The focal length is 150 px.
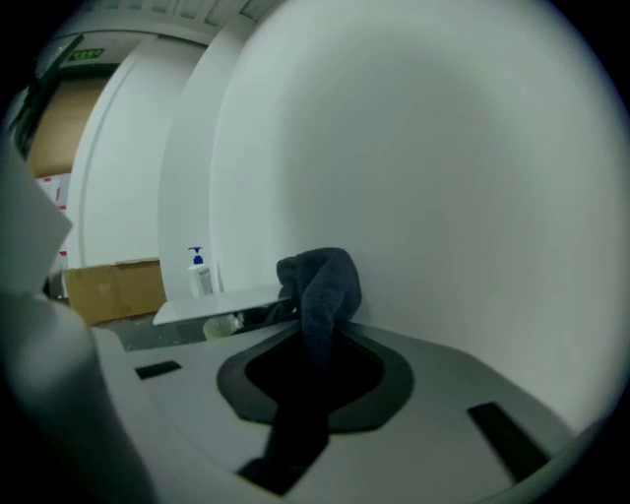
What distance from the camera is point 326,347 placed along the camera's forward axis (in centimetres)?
8.3

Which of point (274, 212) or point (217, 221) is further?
point (217, 221)

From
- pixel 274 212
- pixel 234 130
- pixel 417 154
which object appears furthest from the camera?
pixel 234 130

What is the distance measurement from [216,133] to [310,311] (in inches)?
30.47

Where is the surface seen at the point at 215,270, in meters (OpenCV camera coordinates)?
(-0.394, 0.083, 0.513)

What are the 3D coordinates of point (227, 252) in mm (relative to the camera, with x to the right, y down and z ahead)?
(-242, 10, 373)

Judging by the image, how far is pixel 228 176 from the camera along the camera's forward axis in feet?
1.095

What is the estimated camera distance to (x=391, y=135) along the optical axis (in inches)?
3.39

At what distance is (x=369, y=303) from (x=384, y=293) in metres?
0.016

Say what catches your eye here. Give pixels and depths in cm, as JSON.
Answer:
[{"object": "cloth", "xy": [321, 283], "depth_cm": 9.9}]

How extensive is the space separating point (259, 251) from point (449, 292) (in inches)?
9.68

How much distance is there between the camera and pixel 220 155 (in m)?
0.393

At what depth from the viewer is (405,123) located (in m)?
0.077

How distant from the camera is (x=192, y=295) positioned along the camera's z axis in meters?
0.459

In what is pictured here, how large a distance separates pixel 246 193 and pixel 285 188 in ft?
0.432

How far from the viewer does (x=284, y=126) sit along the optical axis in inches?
6.56

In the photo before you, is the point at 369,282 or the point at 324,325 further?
the point at 369,282

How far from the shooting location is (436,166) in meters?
0.071
